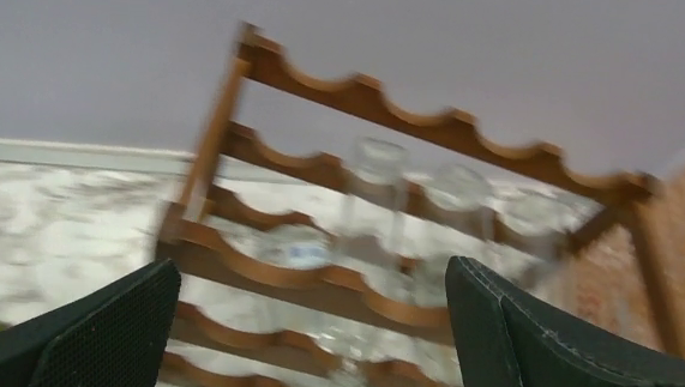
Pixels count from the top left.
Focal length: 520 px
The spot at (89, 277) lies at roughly 0.535 m from the camera.
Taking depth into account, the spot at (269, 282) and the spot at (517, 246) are 0.334 m apart.
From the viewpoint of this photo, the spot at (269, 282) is 0.334 m away.
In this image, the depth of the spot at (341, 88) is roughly 0.465 m.
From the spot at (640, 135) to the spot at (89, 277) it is 0.822 m.
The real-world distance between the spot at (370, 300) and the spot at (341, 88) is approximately 0.207 m.
